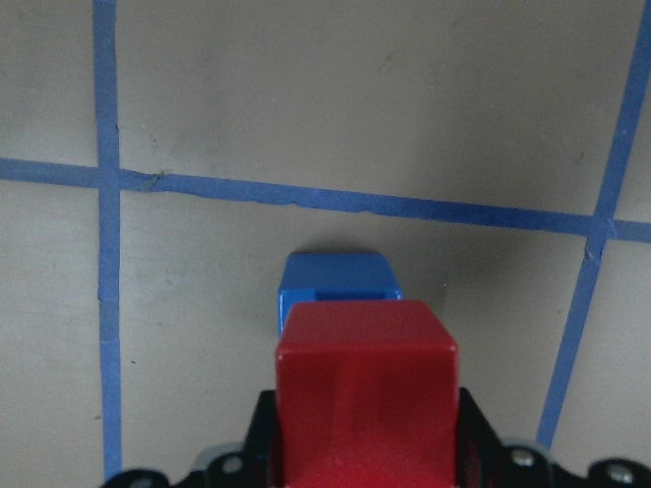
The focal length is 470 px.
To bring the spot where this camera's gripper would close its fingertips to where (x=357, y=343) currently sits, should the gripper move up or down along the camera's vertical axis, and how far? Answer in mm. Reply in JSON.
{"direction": "up", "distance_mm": 33}

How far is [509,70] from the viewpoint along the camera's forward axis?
8.27 inches

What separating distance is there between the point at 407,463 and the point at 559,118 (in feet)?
0.556

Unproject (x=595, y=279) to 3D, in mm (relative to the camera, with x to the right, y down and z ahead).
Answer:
(133, 19, 237)

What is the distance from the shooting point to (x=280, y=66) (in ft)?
0.683

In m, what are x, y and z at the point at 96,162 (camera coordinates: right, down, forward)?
(-0.109, -0.037, 0.218)

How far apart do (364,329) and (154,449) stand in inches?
7.35

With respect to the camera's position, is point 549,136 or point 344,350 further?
point 549,136

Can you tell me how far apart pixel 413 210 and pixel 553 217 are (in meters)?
0.069

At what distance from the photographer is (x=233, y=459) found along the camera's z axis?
112 millimetres

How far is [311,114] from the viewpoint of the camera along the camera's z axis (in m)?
0.214

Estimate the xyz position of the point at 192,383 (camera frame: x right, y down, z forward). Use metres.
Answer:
(-0.073, 0.076, 0.248)

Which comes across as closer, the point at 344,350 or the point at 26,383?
the point at 344,350

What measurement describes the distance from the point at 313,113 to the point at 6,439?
0.796 ft

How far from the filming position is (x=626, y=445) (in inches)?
10.34

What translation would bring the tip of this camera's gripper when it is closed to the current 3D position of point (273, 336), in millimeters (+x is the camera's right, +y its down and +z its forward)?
(-41, -11, 82)

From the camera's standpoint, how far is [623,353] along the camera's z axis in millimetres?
248

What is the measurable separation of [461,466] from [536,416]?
151 mm

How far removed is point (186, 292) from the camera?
0.771 ft

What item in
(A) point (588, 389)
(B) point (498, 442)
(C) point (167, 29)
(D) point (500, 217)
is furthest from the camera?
(A) point (588, 389)

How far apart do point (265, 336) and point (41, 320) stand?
0.114m

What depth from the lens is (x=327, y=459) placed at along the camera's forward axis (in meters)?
0.125

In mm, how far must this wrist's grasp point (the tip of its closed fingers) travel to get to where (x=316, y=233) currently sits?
95

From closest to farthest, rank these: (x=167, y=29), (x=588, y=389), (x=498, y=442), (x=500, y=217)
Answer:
1. (x=498, y=442)
2. (x=167, y=29)
3. (x=500, y=217)
4. (x=588, y=389)

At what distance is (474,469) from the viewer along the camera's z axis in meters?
0.122

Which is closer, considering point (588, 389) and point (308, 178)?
point (308, 178)

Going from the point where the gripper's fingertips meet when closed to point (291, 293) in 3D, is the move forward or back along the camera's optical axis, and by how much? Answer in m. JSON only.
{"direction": "forward", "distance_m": 0.026}
